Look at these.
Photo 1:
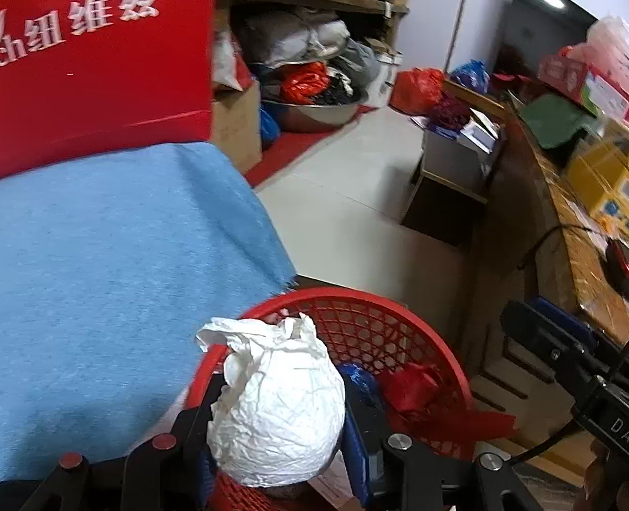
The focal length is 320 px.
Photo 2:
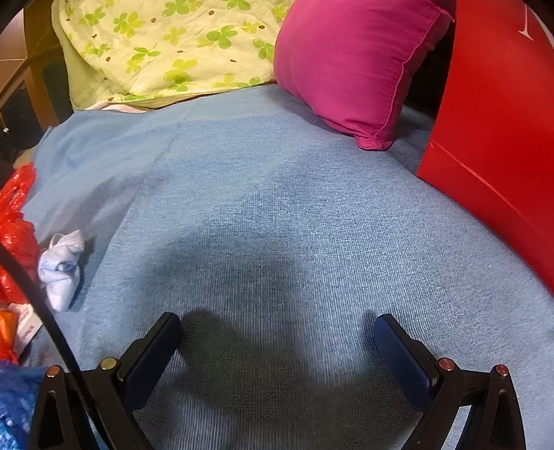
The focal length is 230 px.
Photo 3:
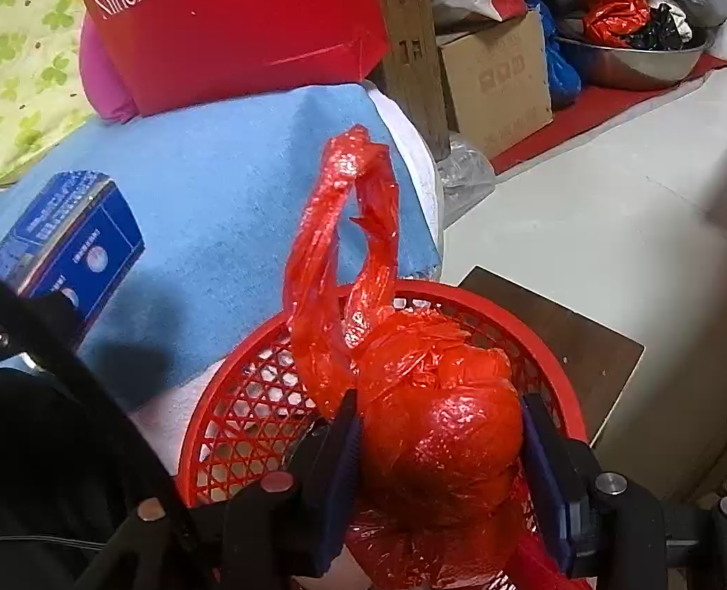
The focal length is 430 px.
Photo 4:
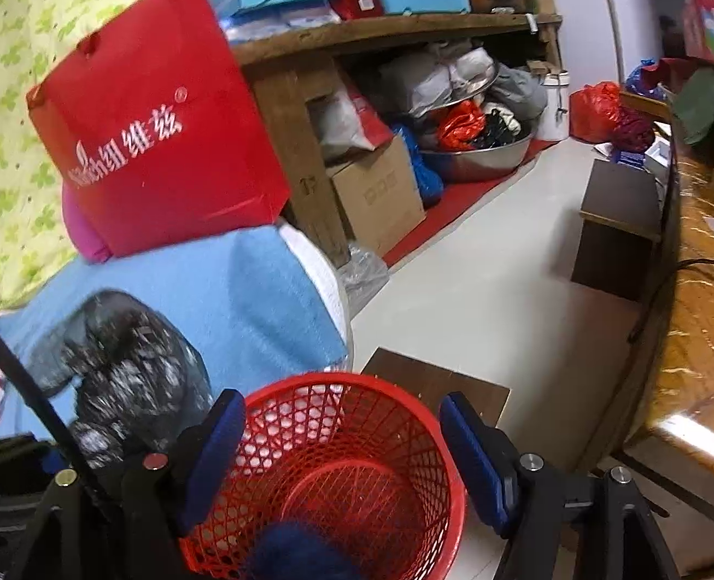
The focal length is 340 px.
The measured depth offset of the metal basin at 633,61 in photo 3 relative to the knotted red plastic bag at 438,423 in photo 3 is 76cm.
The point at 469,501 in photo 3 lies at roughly 9cm from the camera.
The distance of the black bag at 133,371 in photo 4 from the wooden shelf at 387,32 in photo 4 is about 81cm.
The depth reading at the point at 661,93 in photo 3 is 91cm.
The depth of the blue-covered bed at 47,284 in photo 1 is 18cm.
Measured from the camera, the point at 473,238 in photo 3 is 78cm away.
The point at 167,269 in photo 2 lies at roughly 13cm from the camera.
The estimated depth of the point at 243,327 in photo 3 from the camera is 30cm.
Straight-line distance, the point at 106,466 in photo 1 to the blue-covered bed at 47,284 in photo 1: 19cm.
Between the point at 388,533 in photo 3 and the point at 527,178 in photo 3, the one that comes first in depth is the point at 388,533 in photo 3.
